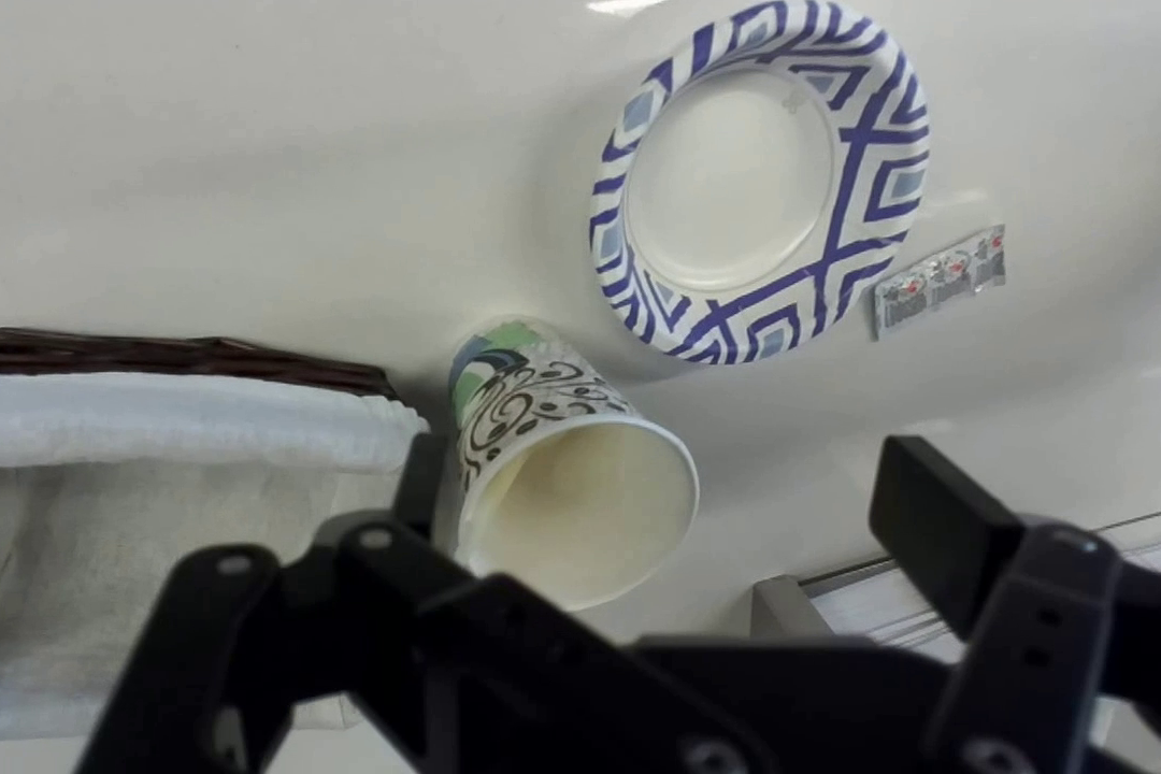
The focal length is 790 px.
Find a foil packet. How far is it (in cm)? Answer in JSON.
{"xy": [940, 281], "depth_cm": 40.2}
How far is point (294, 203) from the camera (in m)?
0.31
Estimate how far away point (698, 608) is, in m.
0.49
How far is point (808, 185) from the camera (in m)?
0.36
